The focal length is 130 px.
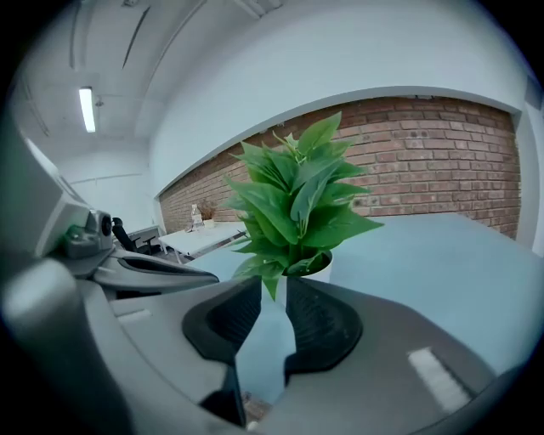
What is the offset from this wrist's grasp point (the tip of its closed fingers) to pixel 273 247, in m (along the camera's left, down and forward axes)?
(-0.007, -0.013, 0.048)

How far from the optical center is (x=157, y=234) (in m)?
2.709

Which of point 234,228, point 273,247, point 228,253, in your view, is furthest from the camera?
point 234,228

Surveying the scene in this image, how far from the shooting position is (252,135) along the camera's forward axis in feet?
2.875

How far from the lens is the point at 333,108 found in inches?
22.52

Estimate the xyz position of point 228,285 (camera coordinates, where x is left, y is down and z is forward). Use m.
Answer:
(0.032, 0.050, 0.082)

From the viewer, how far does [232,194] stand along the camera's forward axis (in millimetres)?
1122

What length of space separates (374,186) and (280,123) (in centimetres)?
70.0

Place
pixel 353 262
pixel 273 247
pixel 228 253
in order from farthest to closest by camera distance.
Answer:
1. pixel 228 253
2. pixel 353 262
3. pixel 273 247

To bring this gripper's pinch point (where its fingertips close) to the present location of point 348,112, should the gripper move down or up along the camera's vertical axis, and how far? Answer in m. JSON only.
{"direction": "up", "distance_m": 0.625}

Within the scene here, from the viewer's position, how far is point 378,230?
42.5cm

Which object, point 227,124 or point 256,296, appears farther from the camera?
point 227,124

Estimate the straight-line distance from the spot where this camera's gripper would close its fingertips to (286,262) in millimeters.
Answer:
48

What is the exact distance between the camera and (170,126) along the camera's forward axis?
1.405 m

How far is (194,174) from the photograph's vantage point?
1.405m

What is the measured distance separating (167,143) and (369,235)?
8.659 ft

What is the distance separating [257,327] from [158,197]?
3.893 meters

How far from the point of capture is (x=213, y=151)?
3.260 ft

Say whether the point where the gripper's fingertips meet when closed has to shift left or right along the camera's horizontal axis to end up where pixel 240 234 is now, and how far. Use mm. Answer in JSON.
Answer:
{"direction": "left", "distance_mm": 194}

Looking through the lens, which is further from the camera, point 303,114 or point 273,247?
point 303,114

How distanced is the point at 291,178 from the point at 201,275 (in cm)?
13.7

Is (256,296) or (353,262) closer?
(256,296)

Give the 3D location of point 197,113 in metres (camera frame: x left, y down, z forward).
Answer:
(0.780, -1.051, 1.004)

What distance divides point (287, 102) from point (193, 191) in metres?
1.482

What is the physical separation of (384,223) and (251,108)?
3.360 ft

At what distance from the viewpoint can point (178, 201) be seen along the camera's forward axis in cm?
187.0

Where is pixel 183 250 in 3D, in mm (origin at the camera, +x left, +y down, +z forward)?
(482, 189, 593)
